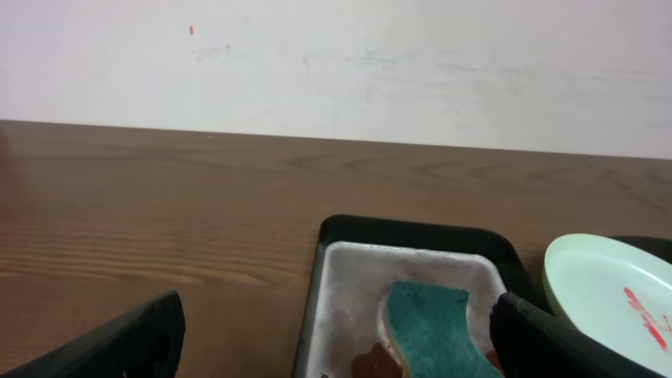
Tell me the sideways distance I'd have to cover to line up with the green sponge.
right: 6.8 centimetres
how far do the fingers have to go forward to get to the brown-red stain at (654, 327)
13.7 centimetres
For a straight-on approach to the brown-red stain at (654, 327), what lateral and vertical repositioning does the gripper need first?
right: 27.0 centimetres and down: 16.0 centimetres
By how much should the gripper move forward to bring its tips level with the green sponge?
12.1 centimetres
